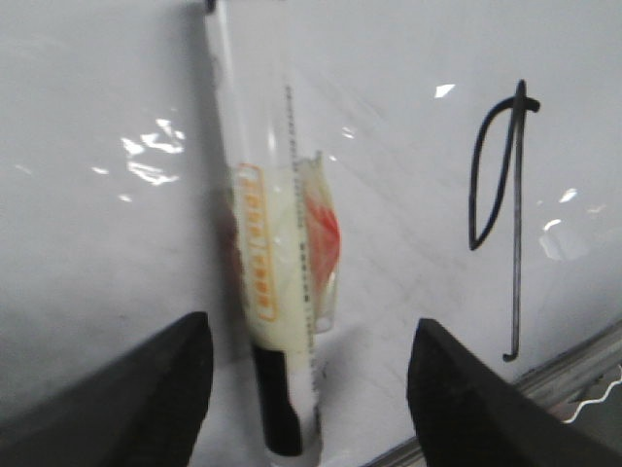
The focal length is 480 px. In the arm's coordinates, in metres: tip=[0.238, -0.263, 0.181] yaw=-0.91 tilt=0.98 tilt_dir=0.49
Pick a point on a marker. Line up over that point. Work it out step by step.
Marker: at (267, 292)
Going straight down, the gripper lands at: (310, 350)
Offset right in the image ≈ -0.015 m
Offset up in the image ≈ 0.004 m
Image right, in the arm's axes = (cos(yaw), sin(yaw)) = (cos(-0.91), sin(-0.91)) = (0.614, -0.790)
Image up, in the arm's axes = (-sin(yaw), cos(yaw)) = (0.790, 0.614)
Move = offset right * image right + offset up * image up = -0.015 * (0.614, -0.790) + 0.004 * (0.790, 0.614) = (-0.006, 0.014) m
New position = tip + move = (0.238, -0.263) + (-0.006, 0.014) = (0.232, -0.249) m
Length of the move = sqrt((-0.006)^2 + 0.014^2) = 0.015 m
Lined up before moving (within 0.02 m)? 0.015 < 0.02, so yes
